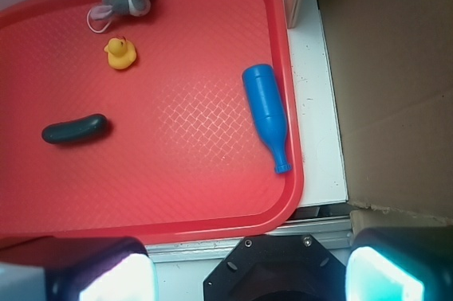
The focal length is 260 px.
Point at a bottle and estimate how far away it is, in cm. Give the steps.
Pixel: (268, 114)
Edge pixels: (255, 65), (284, 173)
Size in pixels = √((284 − 255)² + (173 − 65)²) = 112 px
Physical size ≈ 11.3 cm
Distance from the camera = focal length × physical size / size in pixels = 260 × 11.3 / 112 = 26.2 cm
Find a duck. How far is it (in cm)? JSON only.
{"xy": [120, 53], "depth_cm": 27.9}
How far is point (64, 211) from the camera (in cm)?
28.5
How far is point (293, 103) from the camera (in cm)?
27.7
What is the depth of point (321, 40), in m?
0.30
